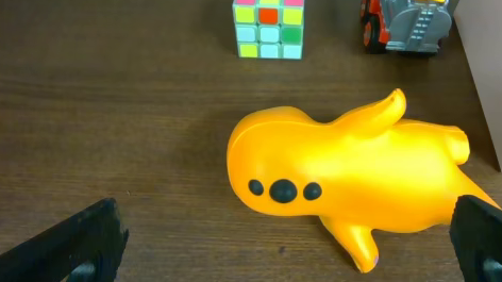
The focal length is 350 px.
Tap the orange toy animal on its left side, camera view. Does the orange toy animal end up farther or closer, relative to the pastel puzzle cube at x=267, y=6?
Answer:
farther
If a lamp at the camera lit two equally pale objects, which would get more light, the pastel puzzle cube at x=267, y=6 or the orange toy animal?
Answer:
the orange toy animal
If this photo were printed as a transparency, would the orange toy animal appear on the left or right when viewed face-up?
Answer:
right
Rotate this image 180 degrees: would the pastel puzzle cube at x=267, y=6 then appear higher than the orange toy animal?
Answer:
no
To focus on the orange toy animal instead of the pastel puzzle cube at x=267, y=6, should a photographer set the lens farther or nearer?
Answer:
nearer
